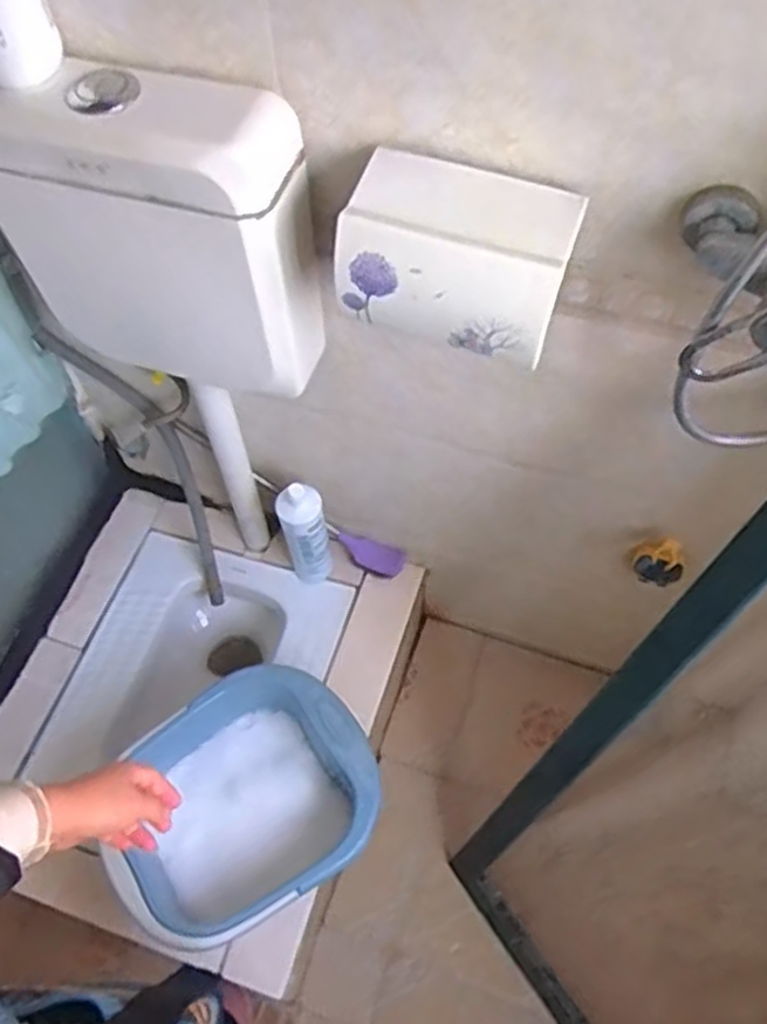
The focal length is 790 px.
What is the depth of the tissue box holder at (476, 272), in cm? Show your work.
Edges: (337, 218), (562, 283)
True size ≈ 22.2 cm
Size in the image = √((562 - 337)² + (283 - 218)²) = 234 px
Distance from the camera = focal length · true size / size in the image = 790 · 22.2 / 234 = 74.9 cm
